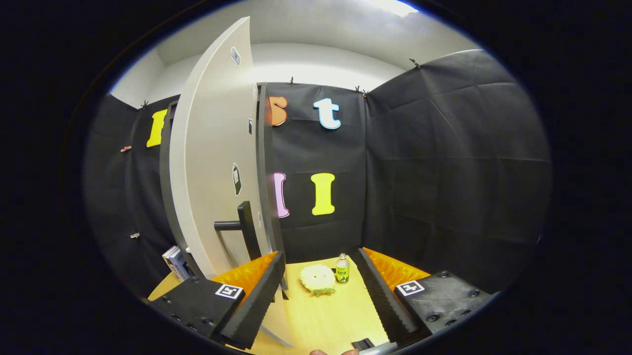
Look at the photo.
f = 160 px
How far does the camera sit from point (285, 291) in millimeters? Roughly is fine.
=> 557
How far does the camera sit from point (294, 138) in millimeters? Roughly is fine.
=> 1043
How far does the camera sit from point (336, 63) in millimeters? Roughly is fine.
=> 1081
How far does the camera sit from point (331, 303) in millimeters? Roughly is fine.
=> 476
How far does the camera sit from point (424, 103) in millimeters? Roughly is fine.
=> 649
